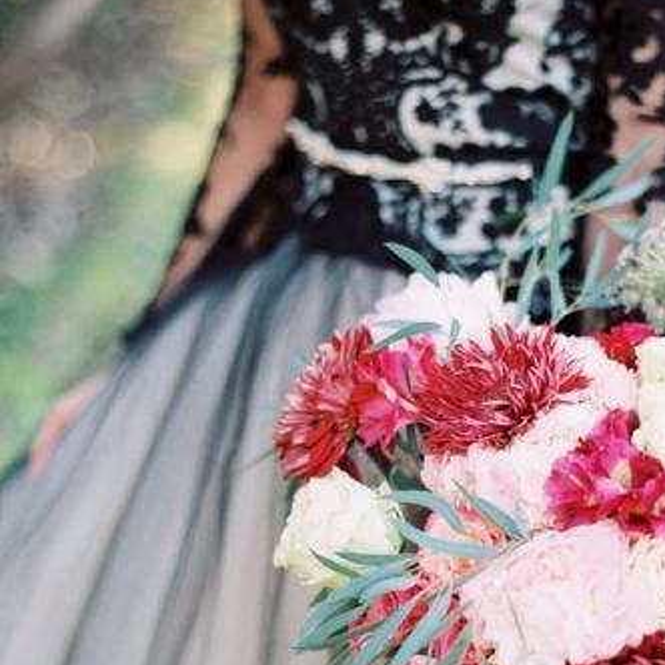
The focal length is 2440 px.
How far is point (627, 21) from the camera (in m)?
1.831
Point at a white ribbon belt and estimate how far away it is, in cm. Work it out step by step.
Position in the image: (405, 169)
Opposite edges: (295, 145), (529, 179)
Size in pixels = sqrt((529 - 295)^2 + (179 - 145)^2) = 236 px
Actual size ≈ 18.7 cm
Depth = focal length * actual size / size in pixels = 2440 * 18.7 / 236 = 193.3 cm
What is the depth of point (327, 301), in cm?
193.8
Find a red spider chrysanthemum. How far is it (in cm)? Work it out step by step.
Position in the image: (493, 389)
Opposite edges: (423, 423), (565, 355)
Size in pixels = sqrt((565 - 423)^2 + (423 - 355)^2) = 157 px
Actual size ≈ 9.4 cm
Depth = focal length * actual size / size in pixels = 2440 * 9.4 / 157 = 146.1 cm
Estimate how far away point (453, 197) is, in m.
1.923
